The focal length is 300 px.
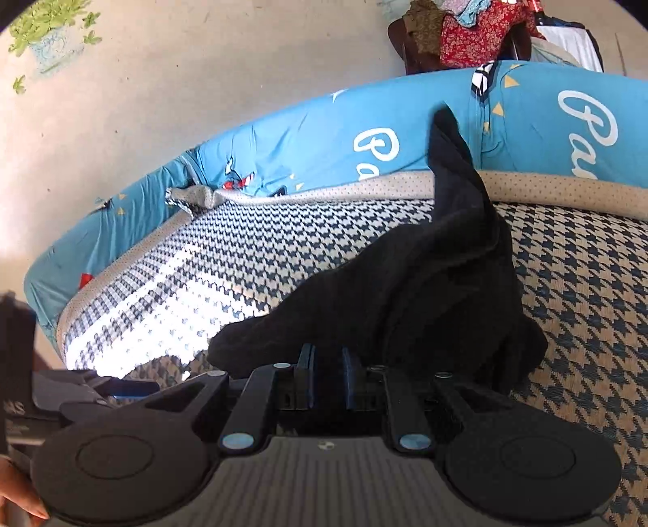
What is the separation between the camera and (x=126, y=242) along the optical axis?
661mm

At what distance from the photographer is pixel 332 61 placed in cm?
111.9

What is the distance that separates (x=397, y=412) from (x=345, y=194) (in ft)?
1.444

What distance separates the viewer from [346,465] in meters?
0.051

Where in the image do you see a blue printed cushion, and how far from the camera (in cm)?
(546,134), 26.3 cm

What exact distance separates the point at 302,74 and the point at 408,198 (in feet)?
3.265

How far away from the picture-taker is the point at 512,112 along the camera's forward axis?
287 mm

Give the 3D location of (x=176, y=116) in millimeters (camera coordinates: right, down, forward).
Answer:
(-483, -534, 786)

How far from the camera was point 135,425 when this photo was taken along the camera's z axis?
55 millimetres

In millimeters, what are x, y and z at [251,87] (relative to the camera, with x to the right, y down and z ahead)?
(-274, -716, 926)

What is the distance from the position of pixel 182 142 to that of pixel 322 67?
2.382ft

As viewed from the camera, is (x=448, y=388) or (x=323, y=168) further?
(x=323, y=168)

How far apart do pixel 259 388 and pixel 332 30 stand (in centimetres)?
159.7

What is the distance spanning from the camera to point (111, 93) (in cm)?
62.0

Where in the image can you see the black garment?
[409,300]

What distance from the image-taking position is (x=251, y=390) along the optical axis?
80 millimetres

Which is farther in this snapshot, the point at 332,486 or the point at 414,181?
the point at 414,181

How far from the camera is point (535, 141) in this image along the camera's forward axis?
275mm

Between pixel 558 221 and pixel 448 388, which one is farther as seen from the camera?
pixel 558 221
